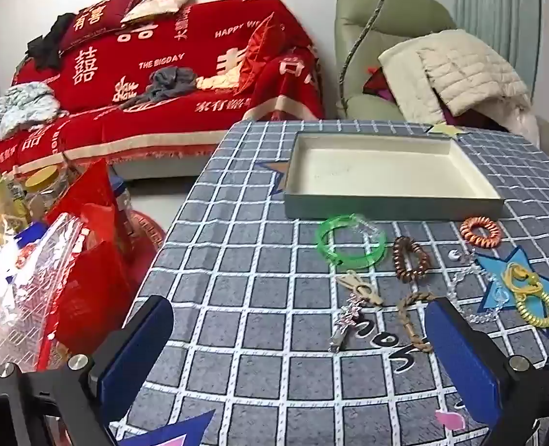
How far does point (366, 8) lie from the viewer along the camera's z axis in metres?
1.15

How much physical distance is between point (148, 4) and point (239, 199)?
1796mm

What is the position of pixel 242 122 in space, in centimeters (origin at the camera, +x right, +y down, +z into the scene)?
(-7.7, -23.4, 67.5)

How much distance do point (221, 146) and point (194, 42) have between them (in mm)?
1384

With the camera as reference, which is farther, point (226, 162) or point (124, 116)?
point (124, 116)

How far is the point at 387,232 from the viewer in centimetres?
33.0

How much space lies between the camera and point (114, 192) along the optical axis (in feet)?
1.89

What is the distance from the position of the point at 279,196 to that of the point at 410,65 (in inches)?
31.21

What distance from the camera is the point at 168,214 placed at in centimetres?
134.8

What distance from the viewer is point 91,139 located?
4.139 feet

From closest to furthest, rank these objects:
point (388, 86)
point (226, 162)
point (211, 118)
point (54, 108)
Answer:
1. point (226, 162)
2. point (388, 86)
3. point (211, 118)
4. point (54, 108)

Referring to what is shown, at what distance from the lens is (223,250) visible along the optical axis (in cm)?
32.9

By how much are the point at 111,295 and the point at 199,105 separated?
1.02 m

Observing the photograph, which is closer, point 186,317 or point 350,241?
point 186,317

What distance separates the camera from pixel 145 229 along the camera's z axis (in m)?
0.71

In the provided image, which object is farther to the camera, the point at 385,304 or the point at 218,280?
the point at 218,280

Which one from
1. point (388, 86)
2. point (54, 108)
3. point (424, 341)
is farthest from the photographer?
point (54, 108)

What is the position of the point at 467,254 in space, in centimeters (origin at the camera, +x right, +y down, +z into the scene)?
(21.6, 3.7, 28.6)

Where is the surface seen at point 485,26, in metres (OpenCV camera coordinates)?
(1.168, -1.109, 1.100)

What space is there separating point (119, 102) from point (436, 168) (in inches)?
70.68

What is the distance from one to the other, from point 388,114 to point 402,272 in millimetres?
741

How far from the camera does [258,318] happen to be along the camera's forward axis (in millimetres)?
254

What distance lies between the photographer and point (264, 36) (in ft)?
3.63
